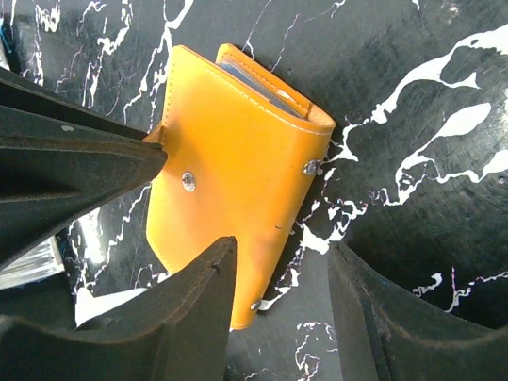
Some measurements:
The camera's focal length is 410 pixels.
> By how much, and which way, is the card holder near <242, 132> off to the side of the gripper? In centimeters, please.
left: 1.4 cm
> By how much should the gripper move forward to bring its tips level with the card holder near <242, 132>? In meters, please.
0.034 m
